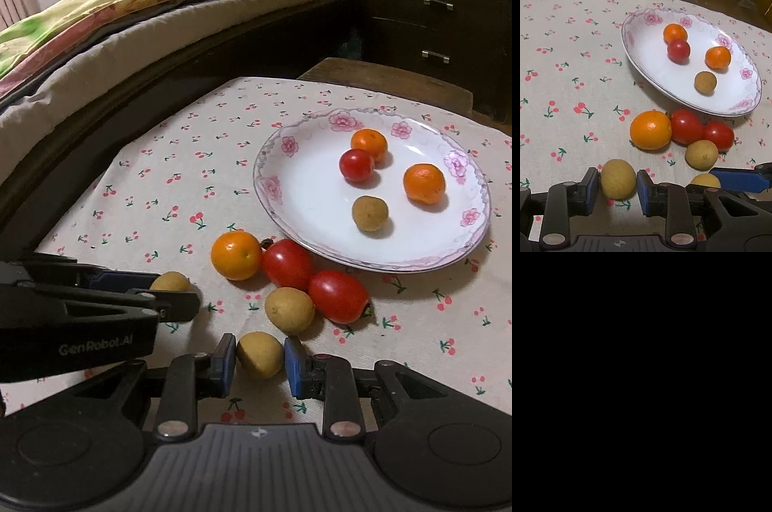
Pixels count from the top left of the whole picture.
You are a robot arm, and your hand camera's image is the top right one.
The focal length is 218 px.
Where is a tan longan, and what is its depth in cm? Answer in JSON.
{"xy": [618, 183], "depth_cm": 14.9}
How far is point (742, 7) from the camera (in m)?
1.114
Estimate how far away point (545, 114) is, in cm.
19.2
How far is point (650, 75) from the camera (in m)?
0.228
